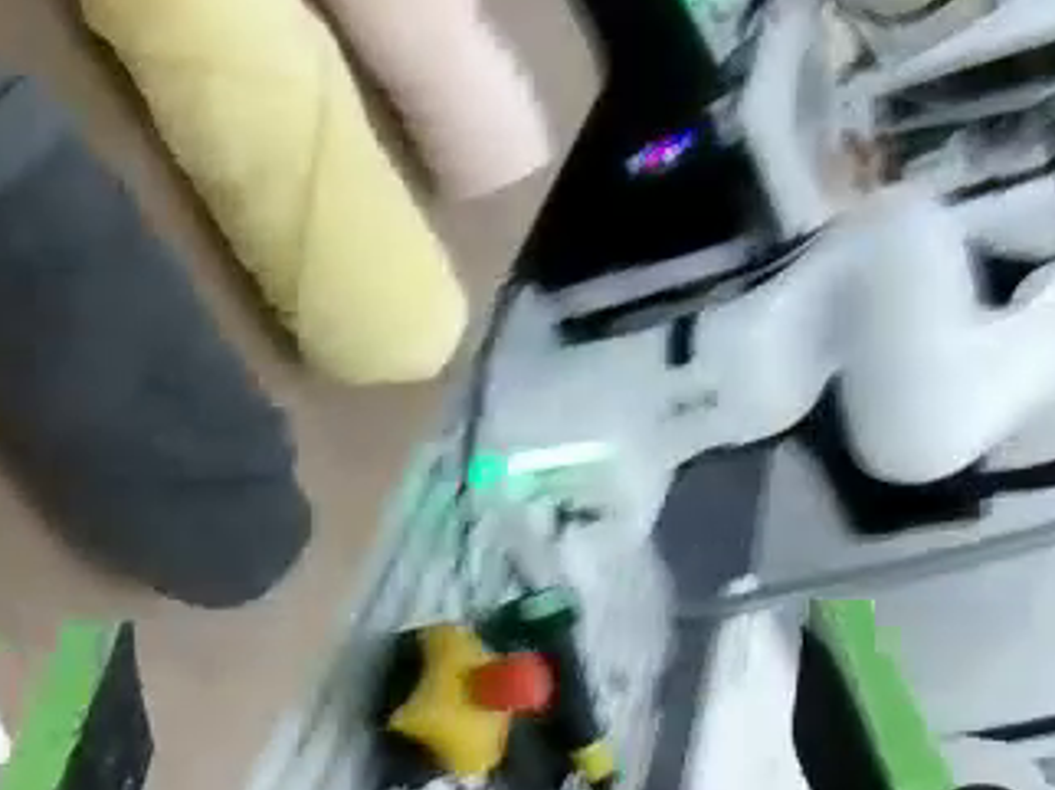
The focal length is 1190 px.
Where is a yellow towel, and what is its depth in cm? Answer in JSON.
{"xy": [234, 63], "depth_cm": 46.7}
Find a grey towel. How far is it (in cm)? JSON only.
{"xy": [67, 332], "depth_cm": 34.9}
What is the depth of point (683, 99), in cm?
197.2
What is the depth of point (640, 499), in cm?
96.8
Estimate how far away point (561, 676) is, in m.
0.864
